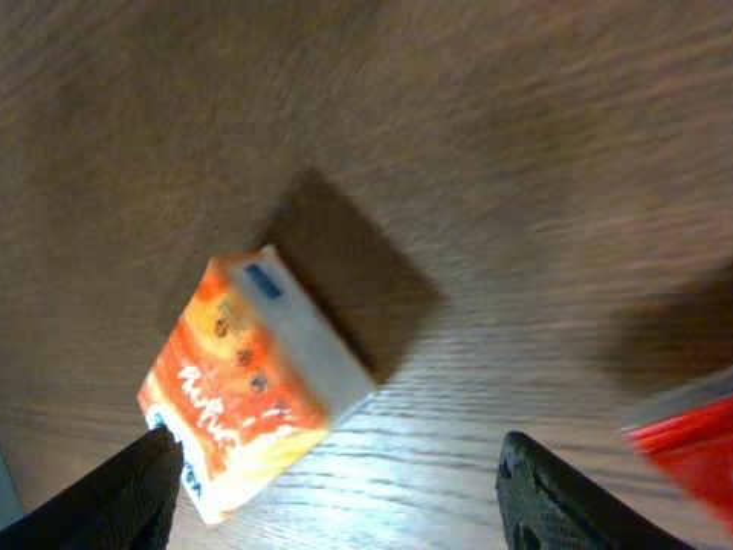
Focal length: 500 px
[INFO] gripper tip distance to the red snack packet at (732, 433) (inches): 2.5
